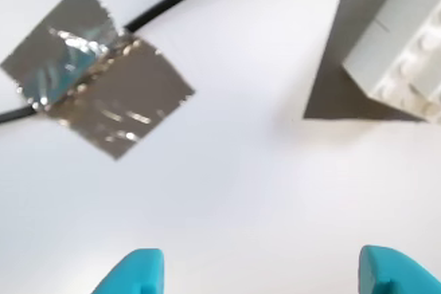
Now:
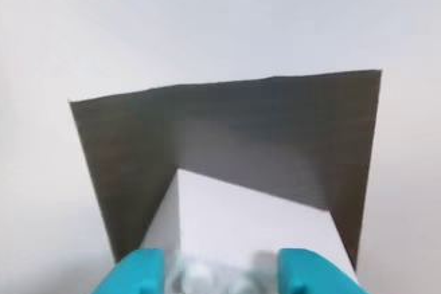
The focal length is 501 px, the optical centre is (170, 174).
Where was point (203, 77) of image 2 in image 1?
out of view
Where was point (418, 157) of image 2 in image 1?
out of view
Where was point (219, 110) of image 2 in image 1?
out of view
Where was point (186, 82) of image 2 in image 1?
out of view
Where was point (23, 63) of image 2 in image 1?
out of view
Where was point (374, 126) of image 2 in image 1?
out of view
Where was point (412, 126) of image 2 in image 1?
out of view
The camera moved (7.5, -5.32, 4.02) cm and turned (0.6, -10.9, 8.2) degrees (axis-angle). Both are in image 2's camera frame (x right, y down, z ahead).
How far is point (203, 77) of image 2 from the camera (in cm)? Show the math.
Same point in image 1: out of view, so can't triangulate
Depth by eye ≈ 7.4 cm
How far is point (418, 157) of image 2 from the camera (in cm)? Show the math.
Same point in image 1: out of view, so can't triangulate
Depth by eye ≈ 8.4 cm
